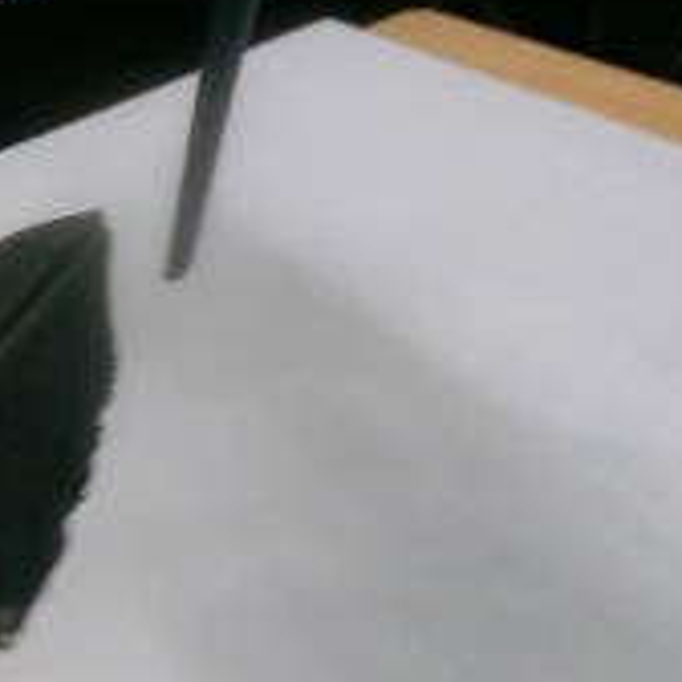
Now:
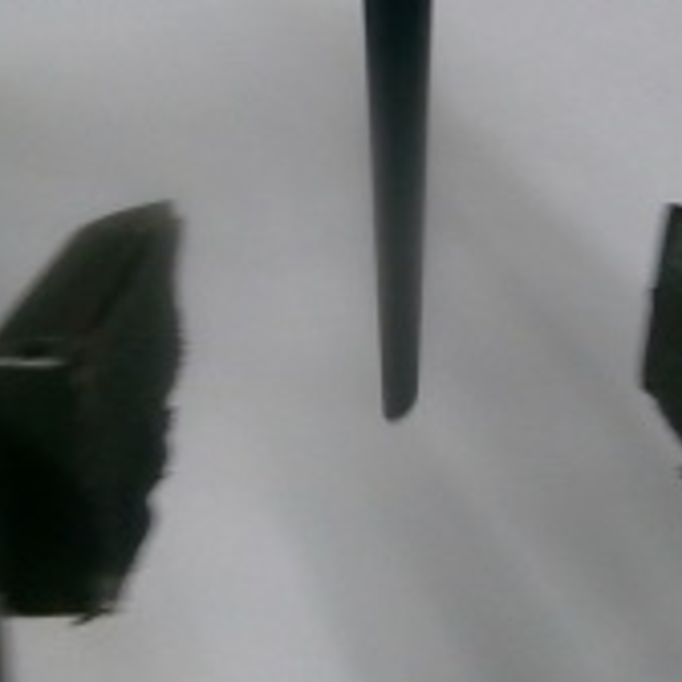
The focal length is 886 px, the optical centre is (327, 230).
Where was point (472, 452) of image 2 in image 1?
[349, 625]
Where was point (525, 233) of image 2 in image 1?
[374, 402]
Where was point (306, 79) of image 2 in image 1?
[155, 276]
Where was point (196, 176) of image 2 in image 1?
hidden
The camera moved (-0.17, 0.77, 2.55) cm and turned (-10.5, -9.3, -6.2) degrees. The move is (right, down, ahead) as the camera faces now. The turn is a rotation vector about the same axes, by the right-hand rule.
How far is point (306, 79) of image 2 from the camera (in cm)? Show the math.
Same point in image 1: (155, 276)
Lens distortion: small
With the camera's turn undone = (155, 276) rotated by (10.5, 9.3, 6.2) degrees = (305, 103)
Disparity in y = 103 - 79 = 24 px
Pixels from centre = 103 - 230 = -127 px
Depth = (focal length · move down - pixels from centre · move ahead) / disparity = (886 · 0.77 - (-127) · 2.55) / 24 = (682.22 - (-323.85)) / 24 = 1006.07 / 24 = 41.9 cm
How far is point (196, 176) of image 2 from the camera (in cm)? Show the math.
Same point in image 1: hidden, so can't triangulate
Depth by eye ≈ 38.0 cm
